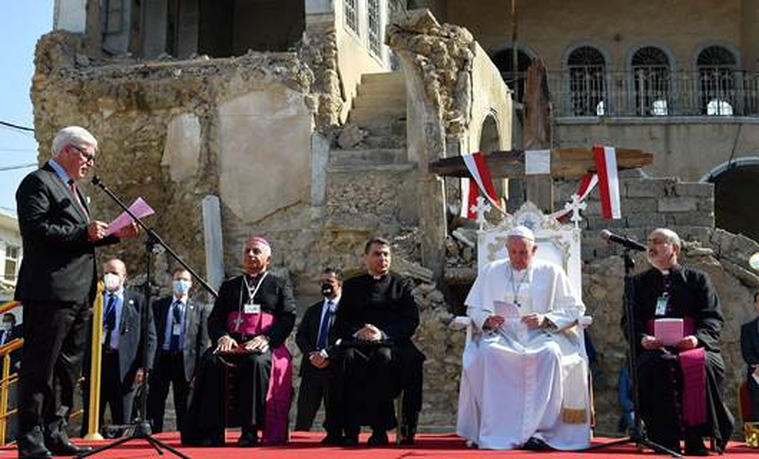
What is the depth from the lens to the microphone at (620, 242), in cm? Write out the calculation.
Opposite edges: (600, 232), (646, 250)
Physical span across the line of sight ≈ 34.5 cm
Span in the image = sqrt((646 - 600)^2 + (250 - 232)^2) = 49 px
Focal length ≈ 970 px
Distance = focal length * physical span / span in the image = 970 * 34.5 / 49 = 683.0 cm
